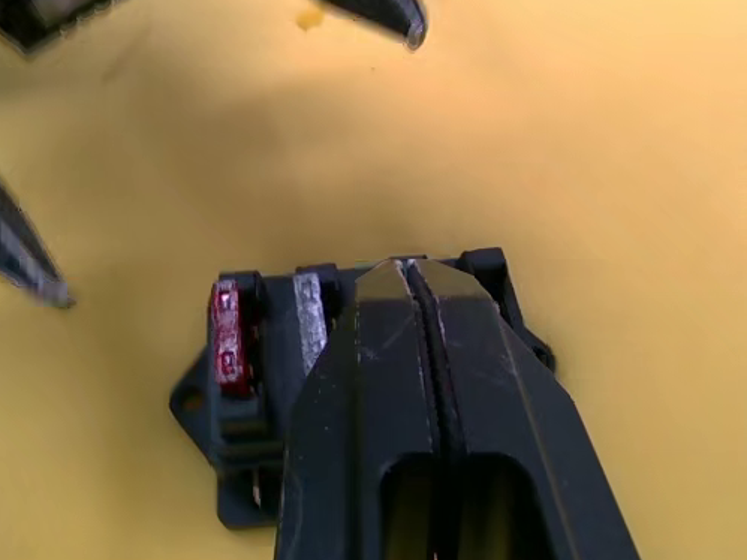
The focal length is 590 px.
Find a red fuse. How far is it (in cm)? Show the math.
Position in the image: (226, 318)
Edges: (220, 280), (235, 396)
Apparent span = sqrt((235 - 220)^2 + (396 - 280)^2) = 117 px
Real span ≈ 2.3 cm
Distance = focal length * real span / apparent span = 590 * 2.3 / 117 = 11.6 cm
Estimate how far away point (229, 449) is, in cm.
10.9
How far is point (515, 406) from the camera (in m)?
0.061
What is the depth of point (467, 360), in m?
0.066
